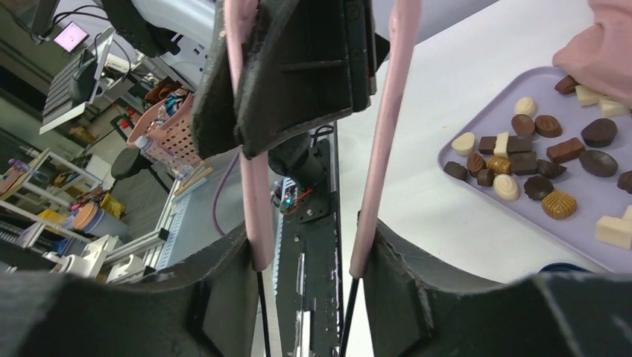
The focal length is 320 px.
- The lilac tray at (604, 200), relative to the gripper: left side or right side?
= right
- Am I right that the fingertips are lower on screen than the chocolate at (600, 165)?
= Yes.
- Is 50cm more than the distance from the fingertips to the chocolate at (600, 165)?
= Yes.
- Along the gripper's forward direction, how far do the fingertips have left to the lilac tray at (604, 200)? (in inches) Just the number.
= 4.6
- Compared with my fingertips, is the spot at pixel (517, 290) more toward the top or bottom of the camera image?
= Bottom.
